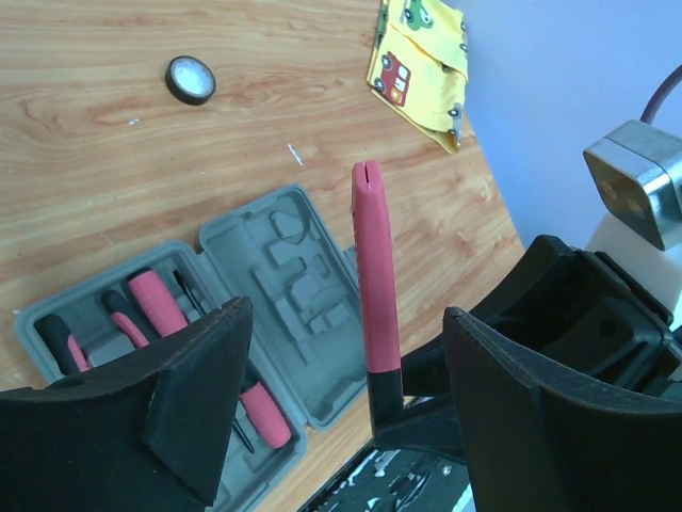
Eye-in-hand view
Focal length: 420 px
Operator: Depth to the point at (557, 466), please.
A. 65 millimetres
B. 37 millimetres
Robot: A
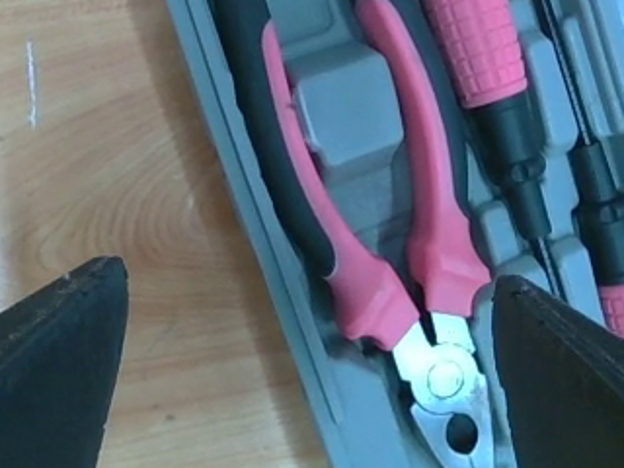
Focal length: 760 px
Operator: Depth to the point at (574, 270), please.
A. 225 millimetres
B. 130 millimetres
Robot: A
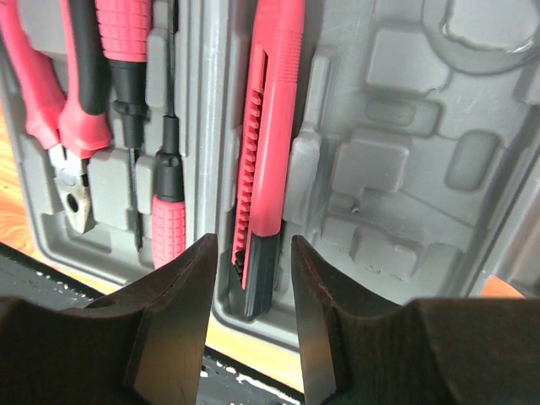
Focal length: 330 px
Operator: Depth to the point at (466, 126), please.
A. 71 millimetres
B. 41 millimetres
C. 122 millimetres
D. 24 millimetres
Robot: C
